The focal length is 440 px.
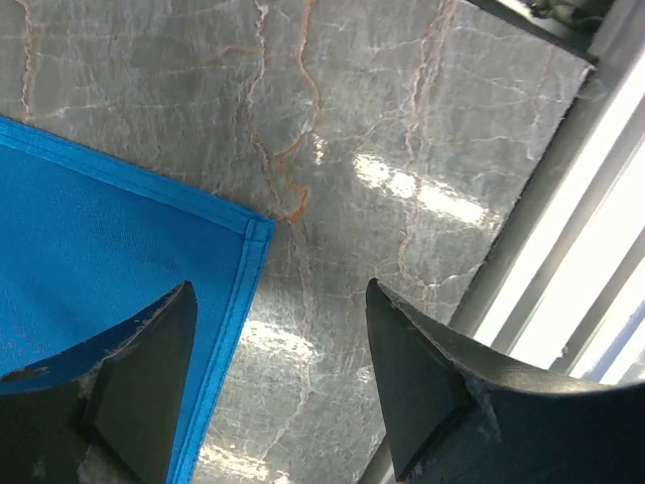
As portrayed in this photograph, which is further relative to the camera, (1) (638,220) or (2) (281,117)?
(1) (638,220)

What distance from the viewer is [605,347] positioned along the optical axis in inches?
7.58

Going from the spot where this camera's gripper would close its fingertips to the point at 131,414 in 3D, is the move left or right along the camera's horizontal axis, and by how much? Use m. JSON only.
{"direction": "left", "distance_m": 0.022}

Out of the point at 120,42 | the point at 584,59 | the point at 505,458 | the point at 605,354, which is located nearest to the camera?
the point at 505,458

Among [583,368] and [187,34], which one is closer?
[187,34]

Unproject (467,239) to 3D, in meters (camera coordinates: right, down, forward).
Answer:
(0.055, -0.001, 0.172)

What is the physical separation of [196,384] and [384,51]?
0.476 ft

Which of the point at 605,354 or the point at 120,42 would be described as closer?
the point at 120,42

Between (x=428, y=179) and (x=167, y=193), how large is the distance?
0.095m

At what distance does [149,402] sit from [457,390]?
0.063 m

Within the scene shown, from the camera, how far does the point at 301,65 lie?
5.77 inches

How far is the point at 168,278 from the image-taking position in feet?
0.529

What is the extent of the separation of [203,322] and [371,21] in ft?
0.406

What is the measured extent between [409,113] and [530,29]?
5.0 cm

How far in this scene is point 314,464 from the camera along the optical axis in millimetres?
194

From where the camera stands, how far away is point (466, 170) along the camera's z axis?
0.164m

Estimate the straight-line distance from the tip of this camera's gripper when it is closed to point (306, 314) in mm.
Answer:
28

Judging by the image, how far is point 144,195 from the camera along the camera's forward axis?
0.151 m

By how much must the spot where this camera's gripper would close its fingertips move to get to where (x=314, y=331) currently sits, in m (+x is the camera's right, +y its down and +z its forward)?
(0.011, 0.019, 0.027)

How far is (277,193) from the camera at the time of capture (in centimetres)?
15.8

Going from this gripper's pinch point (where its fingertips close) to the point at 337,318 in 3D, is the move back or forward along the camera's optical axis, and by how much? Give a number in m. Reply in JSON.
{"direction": "forward", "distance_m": 0.026}

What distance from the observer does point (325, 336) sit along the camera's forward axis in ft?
0.579

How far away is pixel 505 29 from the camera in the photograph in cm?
15.2

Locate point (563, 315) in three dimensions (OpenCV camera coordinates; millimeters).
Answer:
(98, 30, 187)

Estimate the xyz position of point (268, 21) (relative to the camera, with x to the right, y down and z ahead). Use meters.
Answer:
(-0.018, -0.072, 0.141)

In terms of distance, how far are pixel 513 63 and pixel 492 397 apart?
13.3 centimetres

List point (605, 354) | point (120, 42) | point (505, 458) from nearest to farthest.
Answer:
point (505, 458) → point (120, 42) → point (605, 354)
